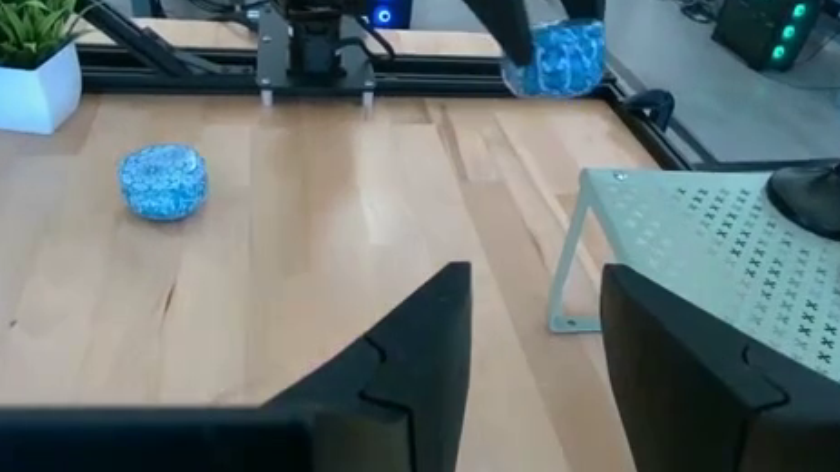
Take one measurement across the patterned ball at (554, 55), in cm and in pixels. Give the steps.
Real size ≈ 4.1 cm
Edge pixels: (554, 22), (554, 97)
Apparent size = 97 − 22 = 75 px
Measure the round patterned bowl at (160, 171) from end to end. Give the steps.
Real size ≈ 6.1 cm
Edge pixels: (162, 146), (162, 220)
Apparent size = 220 − 146 = 74 px
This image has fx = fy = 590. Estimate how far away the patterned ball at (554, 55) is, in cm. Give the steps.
Depth = focal length × real size ÷ apparent size = 590 × 4.1 ÷ 75 = 32.3 cm
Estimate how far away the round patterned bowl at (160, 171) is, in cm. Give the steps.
Depth = focal length × real size ÷ apparent size = 590 × 6.1 ÷ 74 = 48.6 cm
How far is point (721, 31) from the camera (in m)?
3.567
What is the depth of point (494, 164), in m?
0.608
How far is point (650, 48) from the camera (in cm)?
329.8
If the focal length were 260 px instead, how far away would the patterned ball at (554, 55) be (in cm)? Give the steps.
Depth = focal length × real size ÷ apparent size = 260 × 4.1 ÷ 75 = 14.2 cm
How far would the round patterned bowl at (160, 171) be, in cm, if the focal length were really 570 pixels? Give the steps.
Depth = focal length × real size ÷ apparent size = 570 × 6.1 ÷ 74 = 47.0 cm
